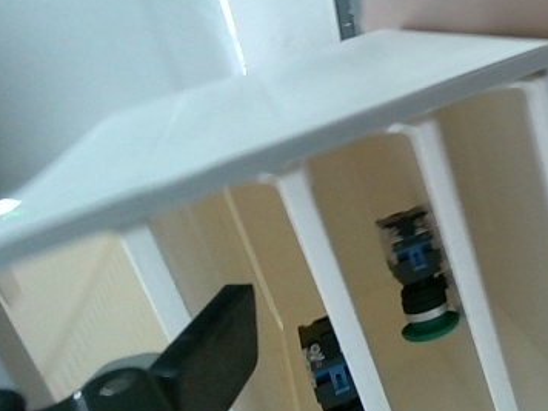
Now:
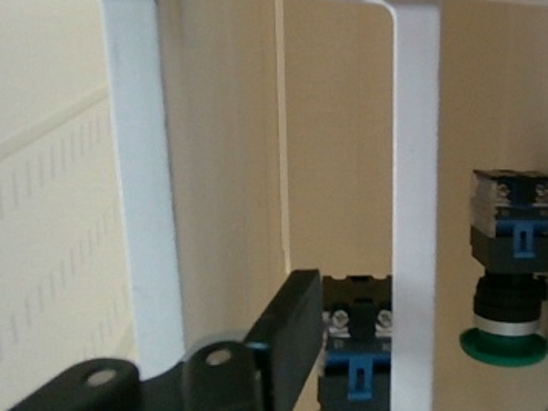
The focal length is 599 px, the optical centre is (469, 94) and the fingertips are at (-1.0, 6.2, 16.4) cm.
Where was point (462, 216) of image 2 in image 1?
[378, 254]
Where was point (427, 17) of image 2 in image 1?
[297, 176]
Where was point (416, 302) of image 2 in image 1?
[348, 325]
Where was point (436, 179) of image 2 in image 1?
[334, 256]
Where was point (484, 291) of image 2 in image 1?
[407, 297]
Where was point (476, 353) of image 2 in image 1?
[415, 337]
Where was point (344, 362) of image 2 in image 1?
[326, 374]
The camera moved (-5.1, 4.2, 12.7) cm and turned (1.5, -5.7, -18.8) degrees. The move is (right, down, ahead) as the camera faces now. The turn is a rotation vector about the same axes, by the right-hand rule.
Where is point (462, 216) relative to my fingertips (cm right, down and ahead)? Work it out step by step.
In image 1: (378, 254)
Lens distortion: small
Without the rotation = (378, 254) rotated by (-1.5, 5.7, 18.8) degrees = (388, 240)
Parallax in x = 388 - 462 = -74 px
Pixels from centre = 388 - 469 = -81 px
Depth = (focal length × move right - pixels from centre × move ahead) / parallax = (599 × (-5.1) - (-81) × 12.7) / (-74) = (-3054.9 - (-1028.7)) / (-74) = -2026.2 / (-74) = 27.4 cm
Right of the camera = (x - centre x) × depth / focal length = (462 - 469) × 27.4 / 599 = -0.3 cm
Down from the camera = (y - centre y) × depth / focal length = (216 - 94) × 27.4 / 599 = 5.6 cm
Offset = (right, down, depth) - fingertips = (-0.3, 5.6, 27.4) - (-1.0, 6.2, 16.4) = (0.7, -0.6, 11.0) cm
Between the fingers? no
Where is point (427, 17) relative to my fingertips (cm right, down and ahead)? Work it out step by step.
In image 1: (297, 176)
Lens distortion: small
Without the rotation = (297, 176) rotated by (-1.5, 5.7, 18.8) degrees = (339, 140)
Parallax in y = 140 - 17 = 123 px
Pixels from centre = 140 - 94 = 46 px
Depth = (focal length × move down - pixels from centre × move ahead) / parallax = (599 × 4.2 - 46 × 12.7) / 123 = (2515.8 - 584.2) / 123 = 1931.6 / 123 = 15.7 cm
Right of the camera = (x - centre x) × depth / focal length = (427 - 469) × 15.7 / 599 = -1.1 cm
Down from the camera = (y - centre y) × depth / focal length = (17 - 94) × 15.7 / 599 = -2.0 cm
Offset = (right, down, depth) - fingertips = (-1.1, -2.0, 15.7) - (-1.0, 6.2, 16.4) = (-0.1, -8.2, -0.7) cm
Between the fingers? no
